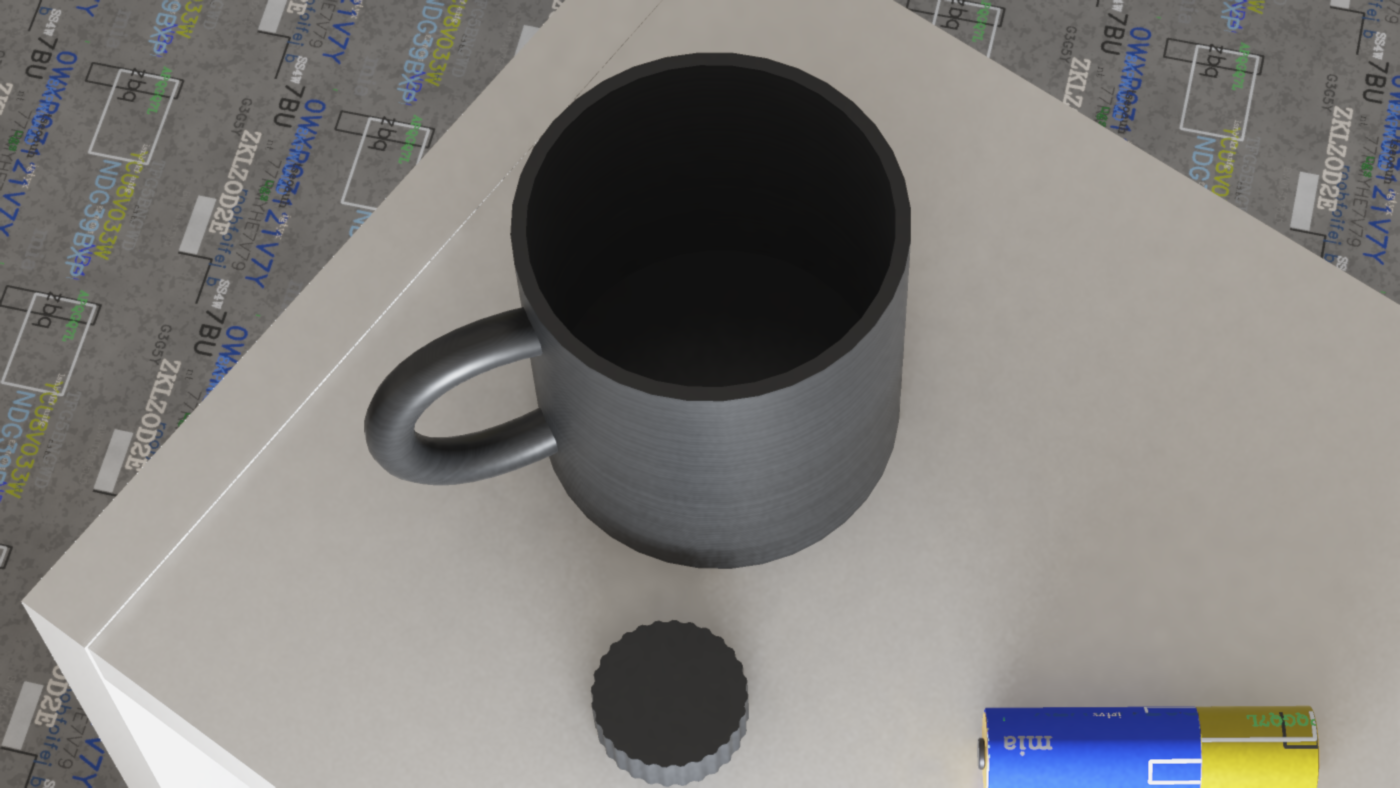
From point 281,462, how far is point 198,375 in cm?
161.5

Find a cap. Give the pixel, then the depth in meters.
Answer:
(670, 703), 0.625 meters

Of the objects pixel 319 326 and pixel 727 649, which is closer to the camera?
pixel 727 649

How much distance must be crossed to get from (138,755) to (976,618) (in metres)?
0.199

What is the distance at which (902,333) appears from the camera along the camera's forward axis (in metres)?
0.620

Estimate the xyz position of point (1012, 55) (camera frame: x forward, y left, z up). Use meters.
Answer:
(2.359, -0.236, 0.256)

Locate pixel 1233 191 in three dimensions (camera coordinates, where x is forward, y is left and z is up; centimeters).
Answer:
(230.0, -39.4, 14.9)

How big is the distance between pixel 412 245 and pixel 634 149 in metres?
0.074

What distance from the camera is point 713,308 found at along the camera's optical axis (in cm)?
67.4

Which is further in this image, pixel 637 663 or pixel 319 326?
pixel 319 326

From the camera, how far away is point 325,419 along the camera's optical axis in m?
0.669

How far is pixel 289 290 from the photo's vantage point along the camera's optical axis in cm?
228.6

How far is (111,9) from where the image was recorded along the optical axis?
2400 millimetres

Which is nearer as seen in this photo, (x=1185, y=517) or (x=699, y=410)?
(x=699, y=410)

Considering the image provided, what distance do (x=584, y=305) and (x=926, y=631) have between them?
0.337 ft

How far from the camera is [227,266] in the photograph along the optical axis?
229.6 cm

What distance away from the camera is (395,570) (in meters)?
0.653

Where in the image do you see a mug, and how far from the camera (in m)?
[690,285], 0.676 m

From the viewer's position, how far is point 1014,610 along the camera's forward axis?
2.115ft
